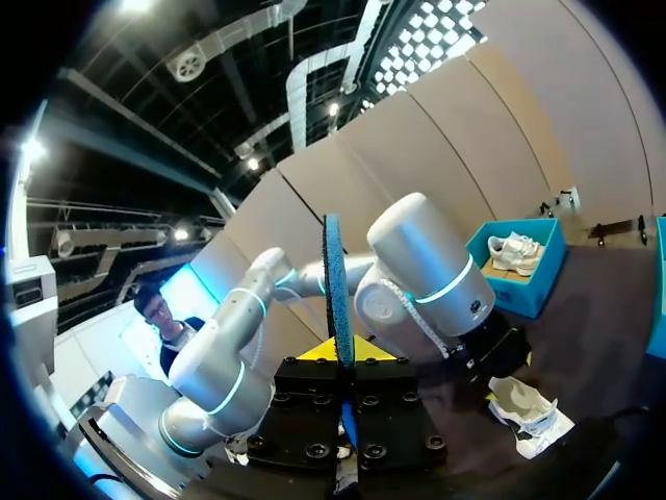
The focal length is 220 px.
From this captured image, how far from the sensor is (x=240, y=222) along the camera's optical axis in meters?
1.732

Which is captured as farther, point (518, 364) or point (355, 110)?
point (355, 110)

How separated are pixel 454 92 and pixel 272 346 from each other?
9.813 feet

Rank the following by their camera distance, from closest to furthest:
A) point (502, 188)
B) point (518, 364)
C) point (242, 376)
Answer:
point (518, 364) < point (242, 376) < point (502, 188)

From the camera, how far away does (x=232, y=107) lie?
147.69 inches

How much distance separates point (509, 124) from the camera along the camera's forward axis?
1388 mm

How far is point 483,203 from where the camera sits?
1.841 metres

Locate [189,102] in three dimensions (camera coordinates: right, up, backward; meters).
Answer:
(-3.221, 3.138, -2.745)

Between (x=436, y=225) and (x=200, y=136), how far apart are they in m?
5.854

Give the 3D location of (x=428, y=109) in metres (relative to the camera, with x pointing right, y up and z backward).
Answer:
(0.750, 1.359, -1.606)

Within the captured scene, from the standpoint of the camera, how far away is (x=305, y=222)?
1650 millimetres

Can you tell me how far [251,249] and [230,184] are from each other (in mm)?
4711

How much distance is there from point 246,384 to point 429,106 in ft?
7.401

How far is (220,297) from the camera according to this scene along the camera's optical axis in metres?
1.768

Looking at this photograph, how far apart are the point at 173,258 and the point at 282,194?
535.5 centimetres

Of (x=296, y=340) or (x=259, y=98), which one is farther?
(x=259, y=98)

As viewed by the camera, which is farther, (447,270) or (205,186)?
(205,186)

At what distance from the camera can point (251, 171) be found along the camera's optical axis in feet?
18.782

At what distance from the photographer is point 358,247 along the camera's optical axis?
1.743 metres

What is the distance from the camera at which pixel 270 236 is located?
1736mm

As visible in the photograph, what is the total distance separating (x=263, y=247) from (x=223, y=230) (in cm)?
47.0

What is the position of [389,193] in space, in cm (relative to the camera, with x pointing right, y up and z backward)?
(37.9, 56.4, -188.6)

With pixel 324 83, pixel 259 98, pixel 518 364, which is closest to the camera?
pixel 518 364
